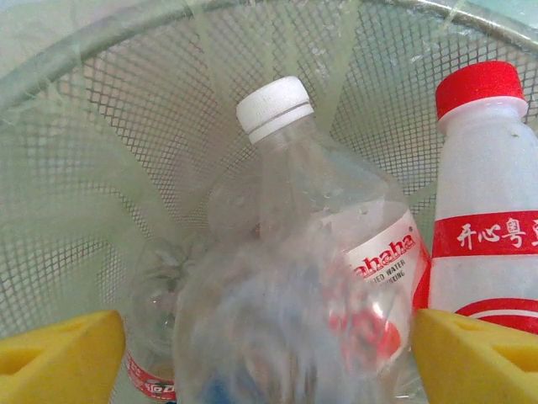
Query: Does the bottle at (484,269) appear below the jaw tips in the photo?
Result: No.
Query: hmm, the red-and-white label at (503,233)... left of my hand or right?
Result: Going by the photo, right.
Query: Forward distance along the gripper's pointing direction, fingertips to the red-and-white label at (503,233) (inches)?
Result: 0.9 in or so.
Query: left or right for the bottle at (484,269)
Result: Easy: right.
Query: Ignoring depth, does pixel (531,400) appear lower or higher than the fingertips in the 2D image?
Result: In the 2D image, pixel (531,400) appears lower than the fingertips.
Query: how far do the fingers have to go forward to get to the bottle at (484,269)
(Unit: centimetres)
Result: Close to 1.8 cm.
